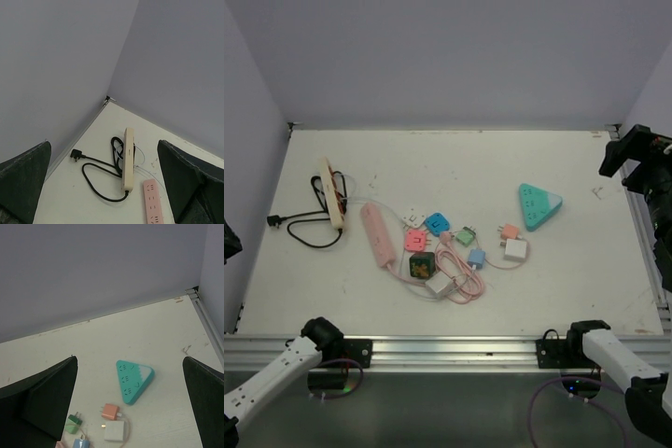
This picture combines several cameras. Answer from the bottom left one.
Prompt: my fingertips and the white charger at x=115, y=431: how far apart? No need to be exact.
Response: 45 centimetres, roughly.

